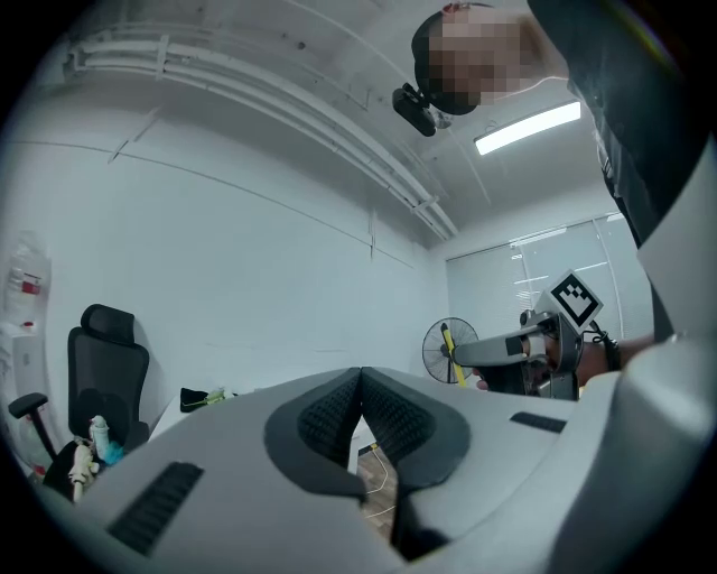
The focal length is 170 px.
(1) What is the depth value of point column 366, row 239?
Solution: about 1.82 m
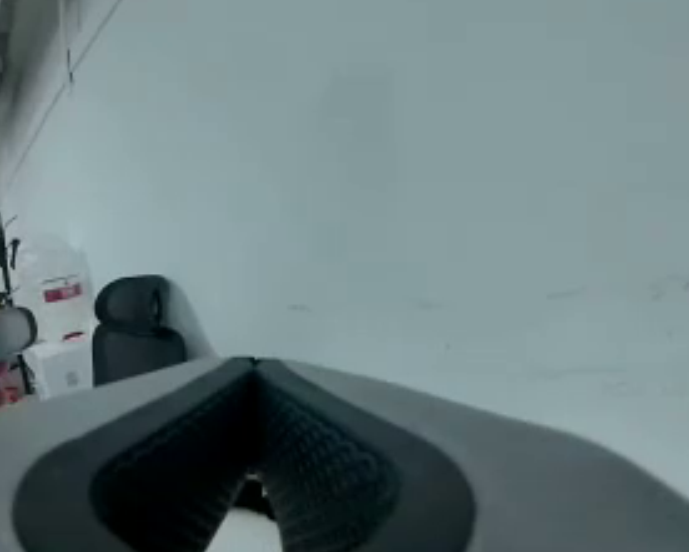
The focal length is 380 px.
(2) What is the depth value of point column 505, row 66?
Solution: about 0.44 m
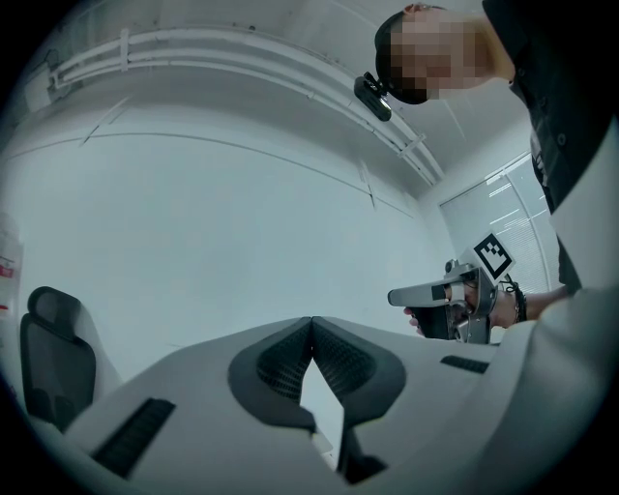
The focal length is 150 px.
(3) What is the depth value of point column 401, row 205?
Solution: about 1.63 m
